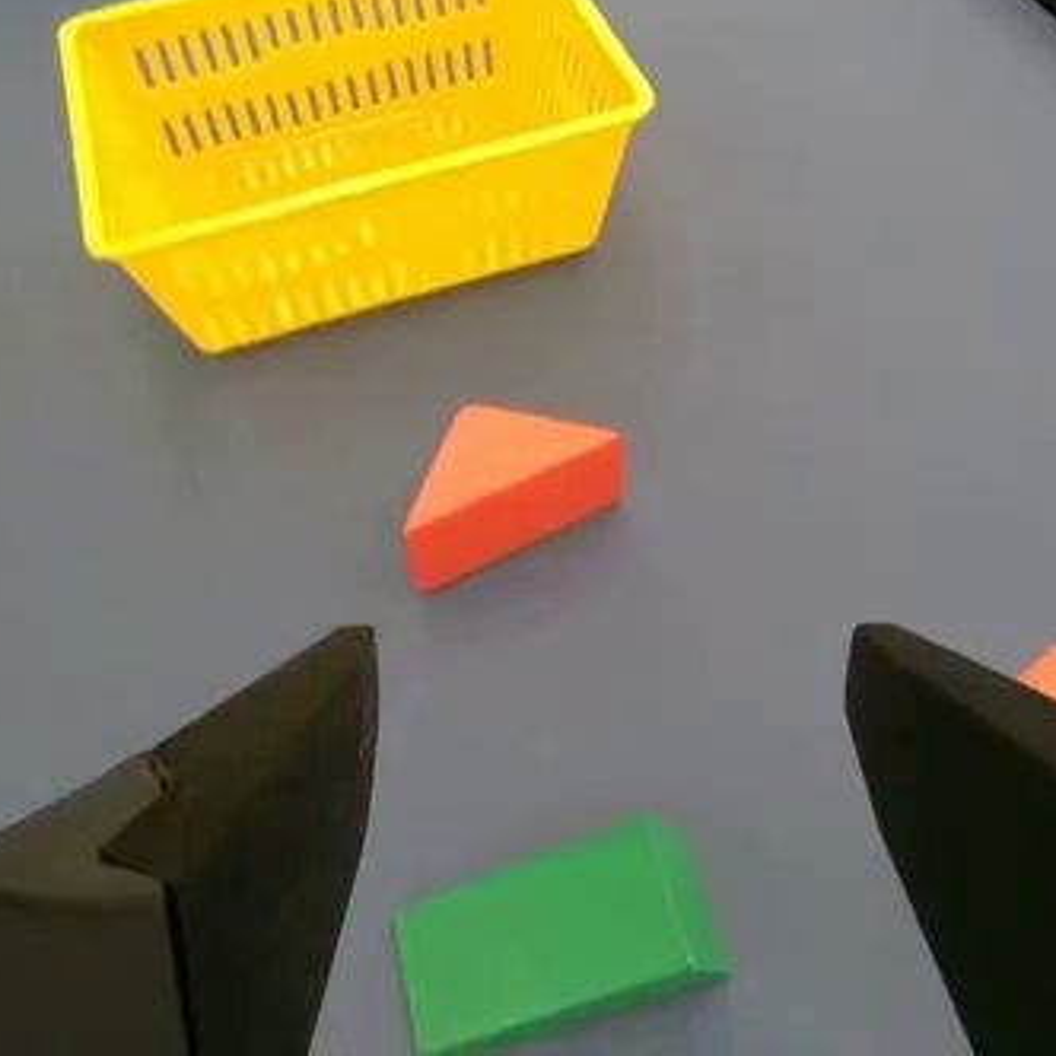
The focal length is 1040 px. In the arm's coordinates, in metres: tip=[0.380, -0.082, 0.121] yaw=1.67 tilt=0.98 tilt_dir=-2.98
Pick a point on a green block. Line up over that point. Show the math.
Green block: pixel (567, 939)
Where the gripper would land: (613, 917)
Offset right in the picture ≈ -0.009 m
Offset up in the picture ≈ -0.003 m
Picture right, in the arm's axes = (cos(yaw), sin(yaw)) = (cos(1.67), sin(1.67)) = (-0.099, 0.995)
Picture up, in the arm's axes = (-sin(yaw), cos(yaw)) = (-0.995, -0.099)
Move = offset right × picture right + offset up × picture up = -0.009 × (-0.099, 0.995) + (-0.003) × (-0.995, -0.099) = (0.004, -0.009) m
New position = tip + move = (0.380, -0.082) + (0.004, -0.009) = (0.384, -0.091) m
Distance to move = √(0.004² + (-0.009)²) = 0.010 m
Lined up to begin with (within 0.02 m)? 0.010 < 0.02, so yes
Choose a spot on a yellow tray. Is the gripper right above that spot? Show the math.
Yellow tray: pixel (357, 112)
Where the gripper would land: (613, 917)
Offset right in the picture ≈ -0.073 m
Offset up in the picture ≈ 0.260 m
Picture right, in the arm's axes = (cos(yaw), sin(yaw)) = (cos(1.67), sin(1.67)) = (-0.099, 0.995)
Picture up, in the arm's axes = (-sin(yaw), cos(yaw)) = (-0.995, -0.099)
Move = offset right × picture right + offset up × picture up = -0.073 × (-0.099, 0.995) + 0.260 × (-0.995, -0.099) = (-0.251, -0.098) m
New position = tip + move = (0.380, -0.082) + (-0.251, -0.098) = (0.129, -0.180) m
Distance to move = √((-0.251)² + (-0.098)²) = 0.269 m
Lined up (within 0.02 m)? 0.269 ≥ 0.02, so no
